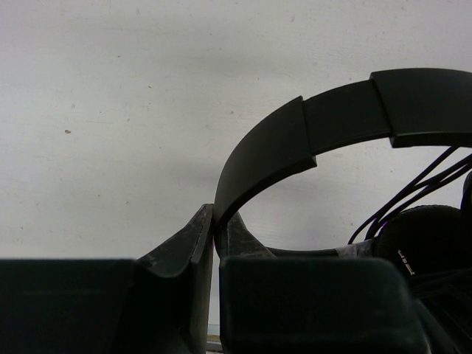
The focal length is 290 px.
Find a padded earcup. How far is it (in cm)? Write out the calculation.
Pixel: (426, 240)
Opposite edges: (415, 207), (426, 273)
Apparent span = √((426 − 415)² + (273 − 207)²) = 67 px
True span ≈ 3.6 cm
Distance from the camera = focal length × true span ÷ apparent span = 290 × 3.6 ÷ 67 = 15.6 cm
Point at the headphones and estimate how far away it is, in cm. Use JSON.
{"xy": [415, 107], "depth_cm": 7.3}
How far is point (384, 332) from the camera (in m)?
0.03
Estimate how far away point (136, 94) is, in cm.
32.0
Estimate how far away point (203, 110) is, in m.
0.32
